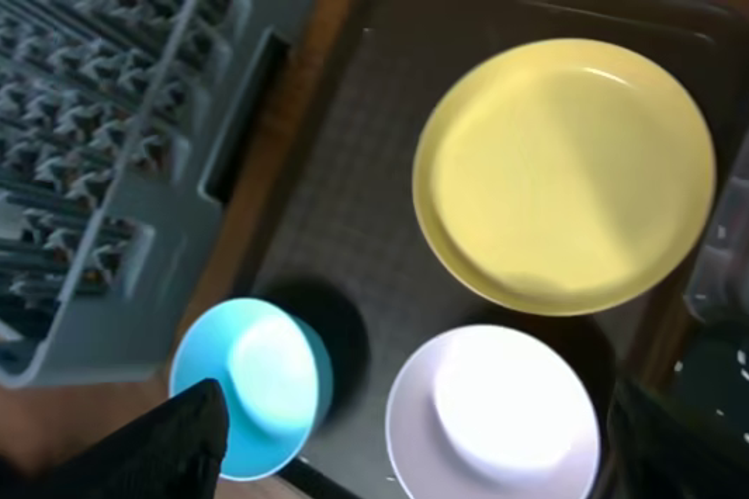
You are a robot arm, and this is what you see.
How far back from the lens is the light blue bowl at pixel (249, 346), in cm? approximately 35.9 cm
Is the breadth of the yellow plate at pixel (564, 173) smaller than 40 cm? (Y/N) Y
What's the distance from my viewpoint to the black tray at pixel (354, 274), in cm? approximately 34.6 cm
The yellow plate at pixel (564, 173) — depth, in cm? approximately 30.9 cm
